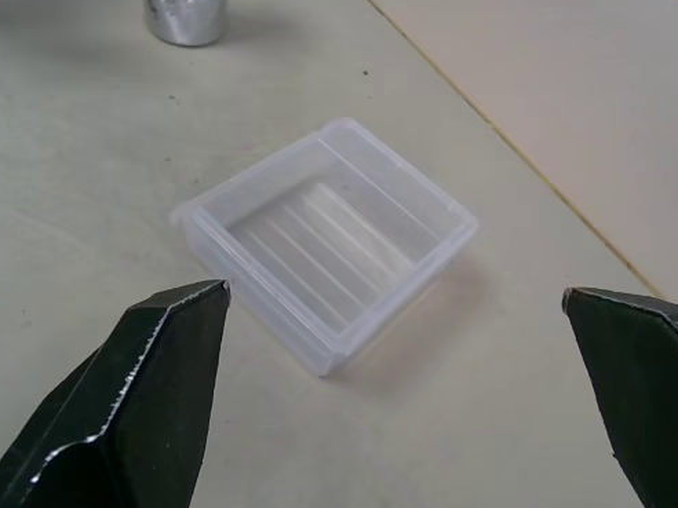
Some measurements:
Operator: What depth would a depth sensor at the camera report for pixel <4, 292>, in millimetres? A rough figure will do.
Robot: 218
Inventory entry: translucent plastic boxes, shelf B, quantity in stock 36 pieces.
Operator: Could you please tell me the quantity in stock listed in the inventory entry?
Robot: The entry lists 36 pieces in stock.
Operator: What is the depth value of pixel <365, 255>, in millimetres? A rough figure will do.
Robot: 272
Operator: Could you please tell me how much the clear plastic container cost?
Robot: Sorry, the photo can't show that.
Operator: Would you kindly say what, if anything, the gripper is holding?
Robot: Nothing; its jaws are empty.
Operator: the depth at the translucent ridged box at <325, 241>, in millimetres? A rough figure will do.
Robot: 272
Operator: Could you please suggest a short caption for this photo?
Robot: Empty translucent box between dark gripper jaws
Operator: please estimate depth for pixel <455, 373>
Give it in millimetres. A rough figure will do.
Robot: 244
